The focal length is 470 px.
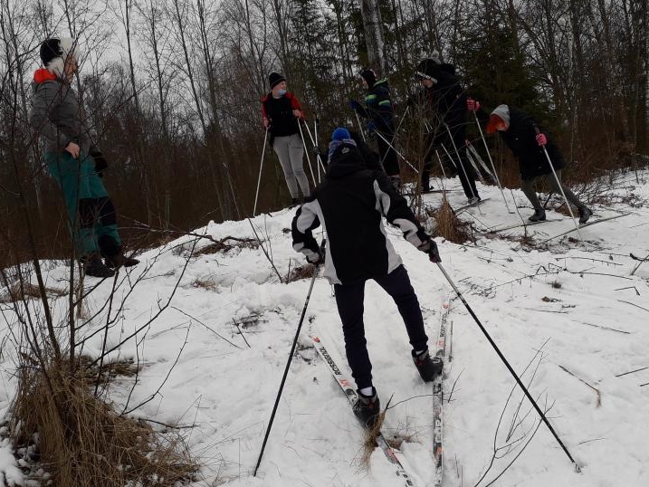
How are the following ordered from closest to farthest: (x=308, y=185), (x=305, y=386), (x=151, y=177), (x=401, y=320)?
(x=305, y=386) < (x=401, y=320) < (x=308, y=185) < (x=151, y=177)

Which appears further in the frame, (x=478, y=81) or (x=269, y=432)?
(x=478, y=81)

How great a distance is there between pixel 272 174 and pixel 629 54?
14.4 metres

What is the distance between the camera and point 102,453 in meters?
2.77

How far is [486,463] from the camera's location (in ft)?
8.85

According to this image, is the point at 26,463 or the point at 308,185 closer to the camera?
the point at 26,463

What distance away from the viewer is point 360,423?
10.5ft

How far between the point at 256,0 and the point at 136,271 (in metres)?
18.5

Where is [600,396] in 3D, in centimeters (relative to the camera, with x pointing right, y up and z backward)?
(190, -106, -300)

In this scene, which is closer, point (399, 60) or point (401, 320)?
point (401, 320)

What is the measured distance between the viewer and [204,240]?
6809 mm

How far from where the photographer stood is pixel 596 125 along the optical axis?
1350cm

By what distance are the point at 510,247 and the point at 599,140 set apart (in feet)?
24.2

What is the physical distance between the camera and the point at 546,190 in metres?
10.1

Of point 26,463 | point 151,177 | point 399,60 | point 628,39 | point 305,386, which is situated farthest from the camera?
point 628,39

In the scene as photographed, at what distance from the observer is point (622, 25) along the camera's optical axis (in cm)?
1972

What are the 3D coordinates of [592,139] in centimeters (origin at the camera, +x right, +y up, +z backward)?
(676, 261, -1144)

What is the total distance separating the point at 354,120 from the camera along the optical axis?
12.0m

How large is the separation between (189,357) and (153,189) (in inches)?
469

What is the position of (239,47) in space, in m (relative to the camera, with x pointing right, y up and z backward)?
(-3.59, 8.41, -21.37)

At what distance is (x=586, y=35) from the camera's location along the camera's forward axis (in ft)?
50.9

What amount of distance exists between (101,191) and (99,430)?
3.21 metres

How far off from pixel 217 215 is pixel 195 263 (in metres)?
14.3
